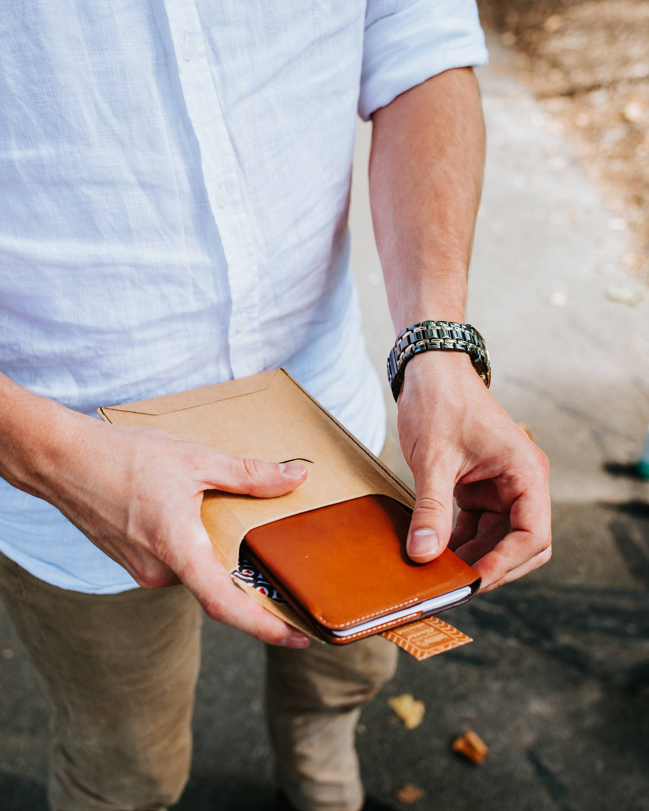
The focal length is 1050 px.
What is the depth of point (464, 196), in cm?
80.1
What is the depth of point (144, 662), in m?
0.833
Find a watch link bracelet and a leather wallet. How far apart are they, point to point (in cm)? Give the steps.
Watch link bracelet: pixel (436, 341), depth ≈ 71.5 cm
Leather wallet: pixel (355, 568), depth ≈ 63.0 cm
Difference across the image ≈ 15.3 cm
Depth difference = 71.5 - 63.0 = 8.5 cm
Straight-line distance = √(difference across the image² + depth difference²) = √(15.3² + 8.5²) = 17.5 cm
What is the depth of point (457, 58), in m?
0.812
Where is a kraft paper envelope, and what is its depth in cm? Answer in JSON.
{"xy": [264, 437], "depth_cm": 71.0}
